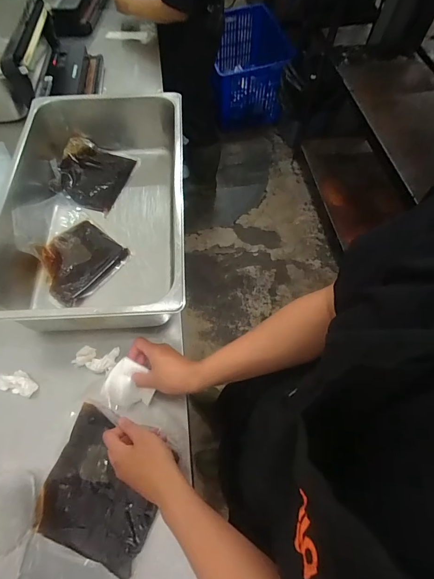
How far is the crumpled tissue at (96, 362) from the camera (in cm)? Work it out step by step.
Endpoints: (73, 359), (116, 361)
Actual size ≈ 7.6 cm
Size in the image = sqrt((116 - 73)^2 + (361 - 359)^2) = 43 px
Focal length ≈ 330 px
Distance = focal length * actual size / size in the image = 330 * 7.6 / 43 = 58.3 cm
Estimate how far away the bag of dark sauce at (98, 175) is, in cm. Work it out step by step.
Endpoints: (50, 161), (119, 195)
Actual size ≈ 18.1 cm
Size in the image = sqrt((119 - 50)^2 + (195 - 161)^2) = 77 px
Distance = focal length * actual size / size in the image = 330 * 18.1 / 77 = 77.6 cm
